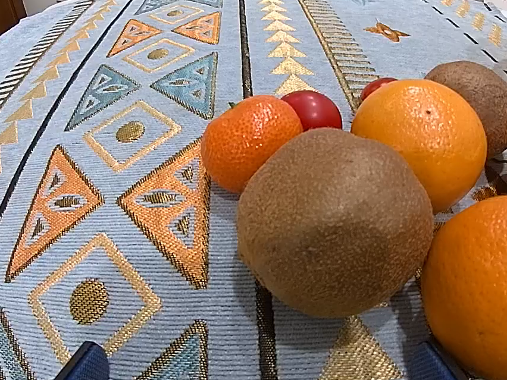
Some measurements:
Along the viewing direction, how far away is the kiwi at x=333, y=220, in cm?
9.1 cm
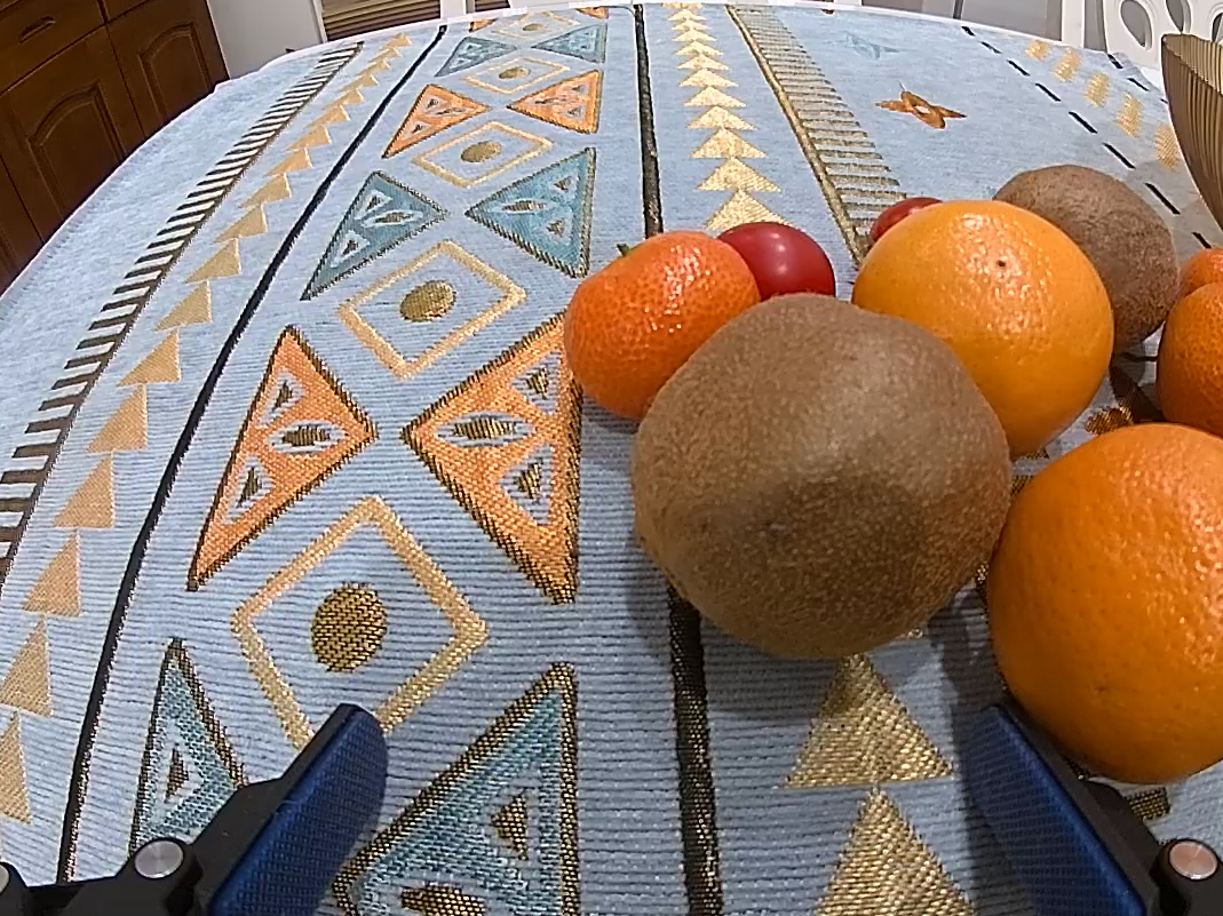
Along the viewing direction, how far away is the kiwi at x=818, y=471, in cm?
9.1 cm
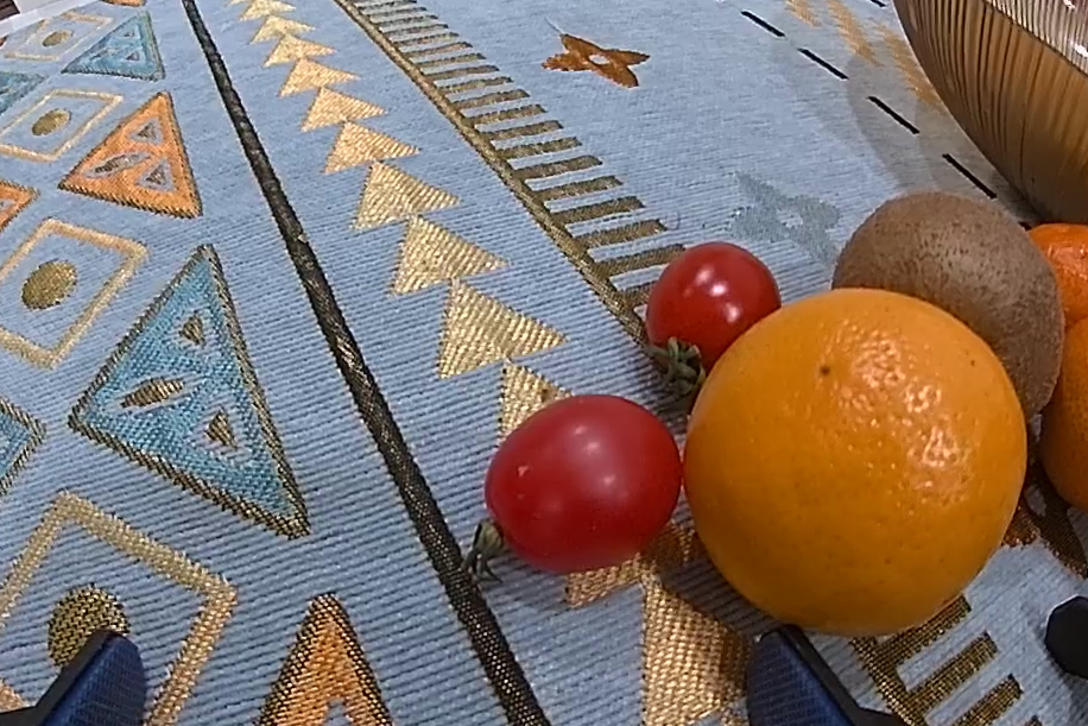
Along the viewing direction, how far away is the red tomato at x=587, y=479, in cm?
10.8 cm
